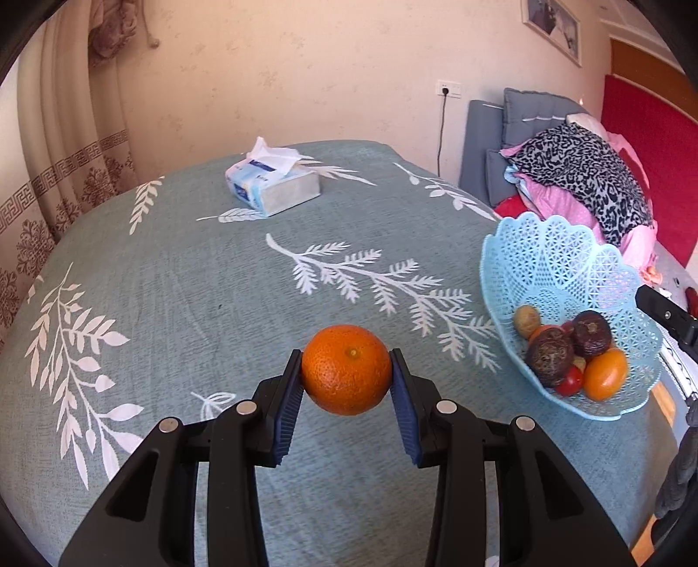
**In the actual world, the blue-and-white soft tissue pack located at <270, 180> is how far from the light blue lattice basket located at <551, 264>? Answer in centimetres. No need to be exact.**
The Euclidean distance from the blue-and-white soft tissue pack located at <270, 180> to the light blue lattice basket located at <551, 264> measures 34 cm.

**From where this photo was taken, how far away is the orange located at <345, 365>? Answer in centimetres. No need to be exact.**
From the viewpoint of this photo, the orange located at <345, 365> is 10 cm away.

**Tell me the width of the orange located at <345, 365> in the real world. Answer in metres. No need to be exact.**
A gripper closing on the orange located at <345, 365> needs an opening of about 0.04 m.

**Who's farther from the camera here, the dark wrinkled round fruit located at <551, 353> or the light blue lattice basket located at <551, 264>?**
For the dark wrinkled round fruit located at <551, 353> versus the light blue lattice basket located at <551, 264>, the deeper object is the light blue lattice basket.

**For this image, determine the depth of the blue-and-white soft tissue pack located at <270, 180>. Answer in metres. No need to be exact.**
Measured from the camera, the blue-and-white soft tissue pack located at <270, 180> is 0.31 m away.

